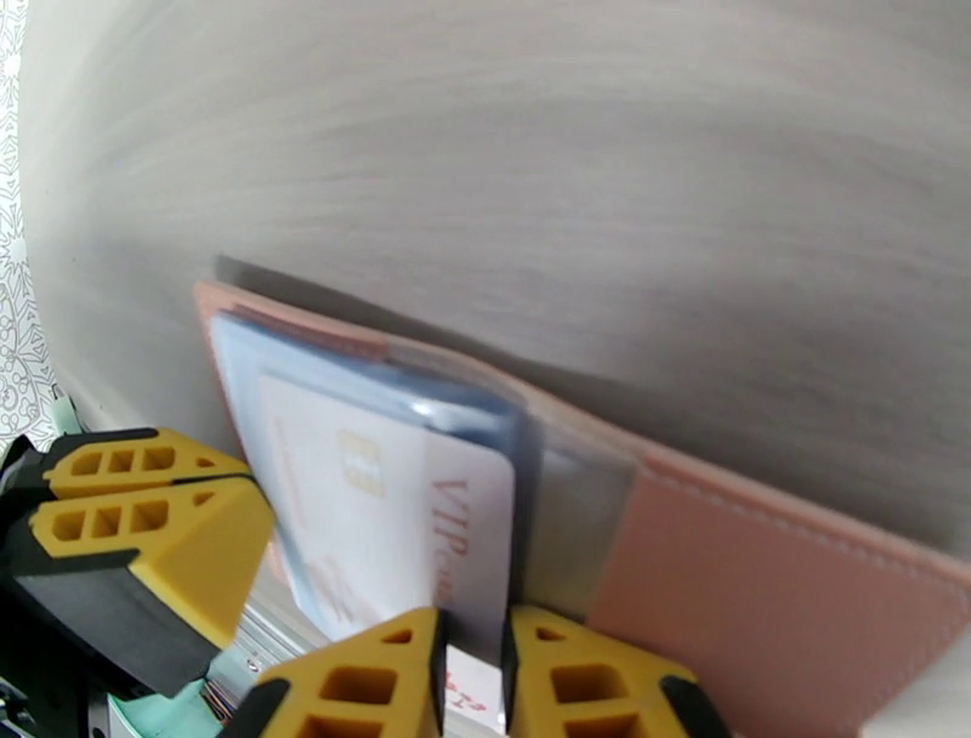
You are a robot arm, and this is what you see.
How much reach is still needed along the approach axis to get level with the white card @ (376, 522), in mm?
Looks like 10 millimeters.
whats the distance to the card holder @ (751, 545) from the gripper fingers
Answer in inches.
The fingertips are 2.1 inches from the card holder @ (751, 545).
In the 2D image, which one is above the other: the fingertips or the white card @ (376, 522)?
The white card @ (376, 522) appears above the fingertips in the 2D image.
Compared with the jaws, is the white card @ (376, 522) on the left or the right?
Should be left.
